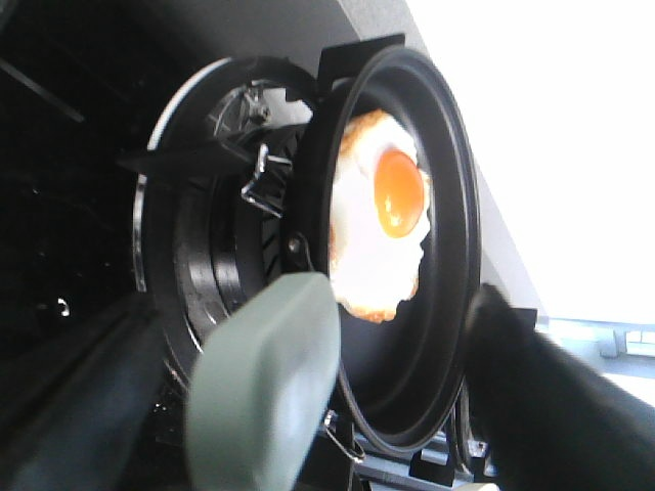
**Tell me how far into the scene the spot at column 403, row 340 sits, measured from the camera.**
10.3 inches

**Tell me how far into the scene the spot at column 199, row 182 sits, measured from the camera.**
7.9 inches

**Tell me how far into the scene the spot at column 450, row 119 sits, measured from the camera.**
10.5 inches

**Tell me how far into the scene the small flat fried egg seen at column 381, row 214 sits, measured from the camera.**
8.8 inches

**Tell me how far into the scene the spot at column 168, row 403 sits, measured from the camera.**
8.0 inches

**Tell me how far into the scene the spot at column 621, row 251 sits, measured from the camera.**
30.8 inches

